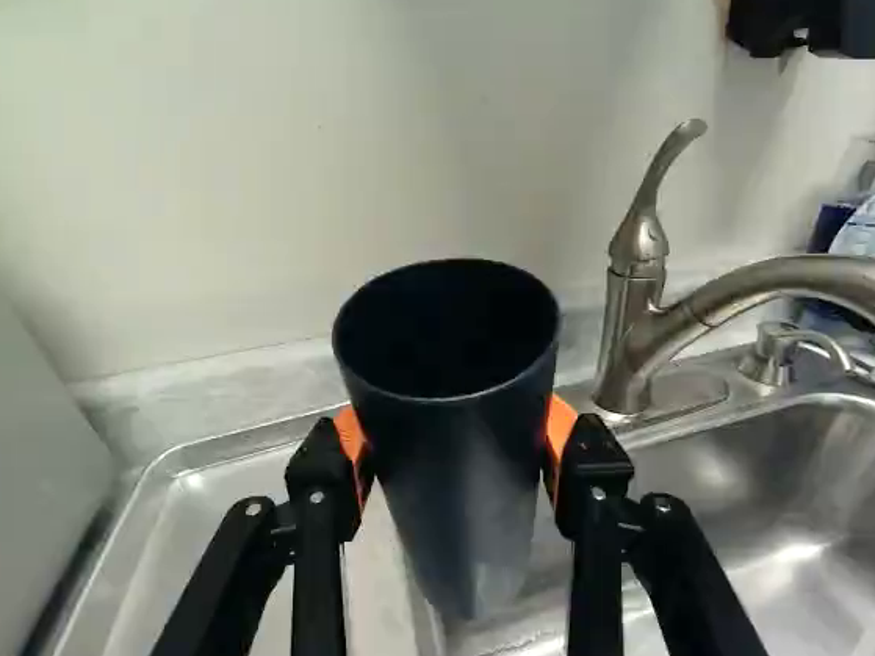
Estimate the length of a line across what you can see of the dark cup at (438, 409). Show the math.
Real span ≈ 15.4 cm
Opposite edges: (424, 591), (451, 260)
Span in the image = √((451 - 424)² + (591 - 260)²) = 332 px
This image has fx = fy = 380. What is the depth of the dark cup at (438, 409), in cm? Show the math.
Depth = focal length × real span / span in the image = 380 × 15.4 / 332 = 17.6 cm
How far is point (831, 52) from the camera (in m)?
0.30
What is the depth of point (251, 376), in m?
0.37
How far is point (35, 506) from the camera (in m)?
0.25
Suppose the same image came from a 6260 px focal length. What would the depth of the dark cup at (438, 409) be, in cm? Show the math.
Depth = focal length × real span / span in the image = 6260 × 15.4 / 332 = 290.4 cm
